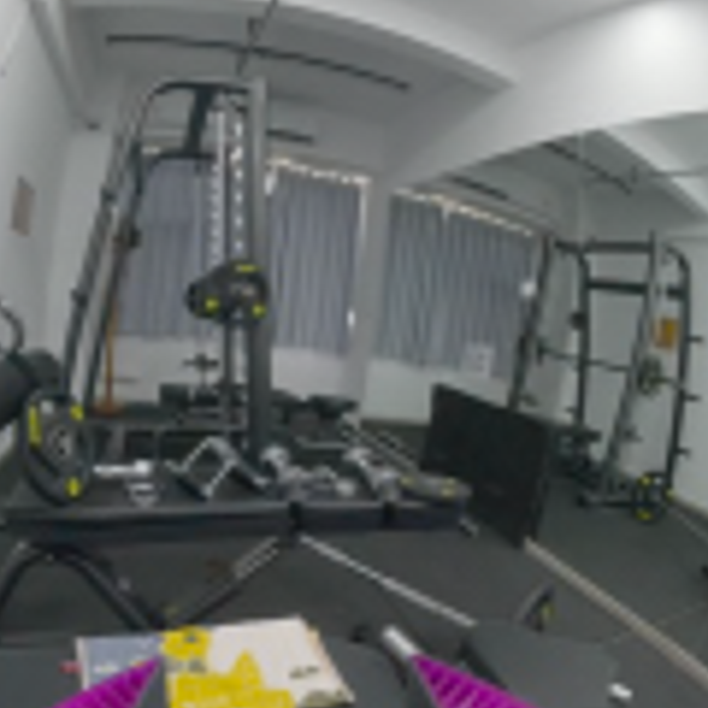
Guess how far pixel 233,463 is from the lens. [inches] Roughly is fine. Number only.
48

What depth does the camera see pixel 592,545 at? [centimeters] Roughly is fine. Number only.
284

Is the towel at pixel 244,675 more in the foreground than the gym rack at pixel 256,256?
Yes

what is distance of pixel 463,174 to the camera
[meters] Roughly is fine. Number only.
5.15

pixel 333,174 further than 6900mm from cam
No

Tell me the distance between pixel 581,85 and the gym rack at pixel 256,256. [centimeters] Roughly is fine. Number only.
206

